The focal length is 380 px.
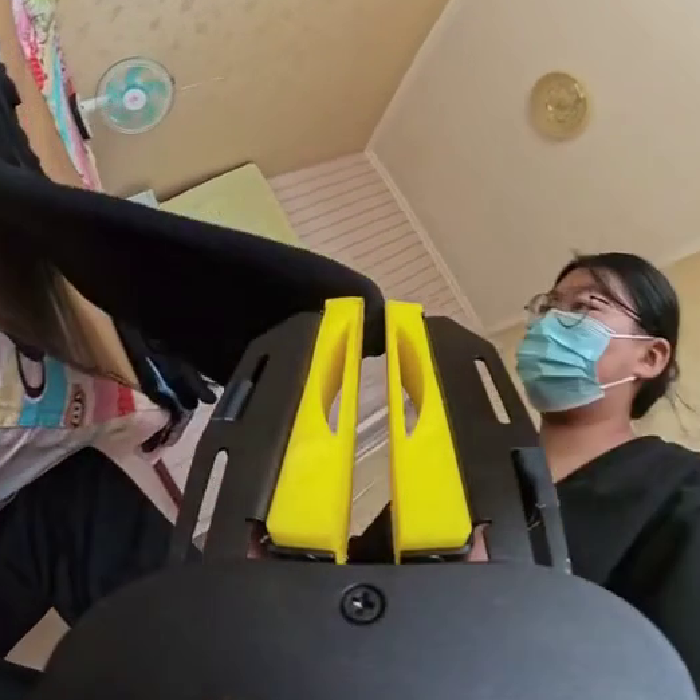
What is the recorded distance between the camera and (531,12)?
1848 mm

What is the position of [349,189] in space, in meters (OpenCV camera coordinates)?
(-0.026, -1.909, 4.278)

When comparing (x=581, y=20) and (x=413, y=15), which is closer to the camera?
(x=581, y=20)

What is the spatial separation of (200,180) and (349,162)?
189.6 cm

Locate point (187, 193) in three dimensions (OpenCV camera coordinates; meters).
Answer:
(-1.591, -1.457, 3.264)

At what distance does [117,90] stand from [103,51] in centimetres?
32.8

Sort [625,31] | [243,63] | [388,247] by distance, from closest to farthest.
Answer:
[625,31]
[243,63]
[388,247]

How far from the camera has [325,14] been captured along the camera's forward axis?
2053 millimetres

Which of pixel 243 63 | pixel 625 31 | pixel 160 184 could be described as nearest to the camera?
pixel 625 31

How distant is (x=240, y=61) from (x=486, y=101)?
208.0 centimetres

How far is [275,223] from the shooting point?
3467 millimetres

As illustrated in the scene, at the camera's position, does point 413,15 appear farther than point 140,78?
Yes

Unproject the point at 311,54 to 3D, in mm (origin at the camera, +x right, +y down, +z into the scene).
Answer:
(-344, -2304, 2408)

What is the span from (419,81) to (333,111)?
92.0cm

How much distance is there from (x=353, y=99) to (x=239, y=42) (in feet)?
4.965

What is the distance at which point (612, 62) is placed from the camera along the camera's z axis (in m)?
1.676

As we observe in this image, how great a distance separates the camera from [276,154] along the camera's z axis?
3.601 m

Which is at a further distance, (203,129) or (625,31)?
(203,129)

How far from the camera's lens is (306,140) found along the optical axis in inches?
140.52

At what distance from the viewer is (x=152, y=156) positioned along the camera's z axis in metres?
2.656

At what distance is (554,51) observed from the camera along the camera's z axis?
76.62 inches

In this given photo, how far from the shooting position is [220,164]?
3.287 m

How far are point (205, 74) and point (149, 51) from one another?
1.643ft
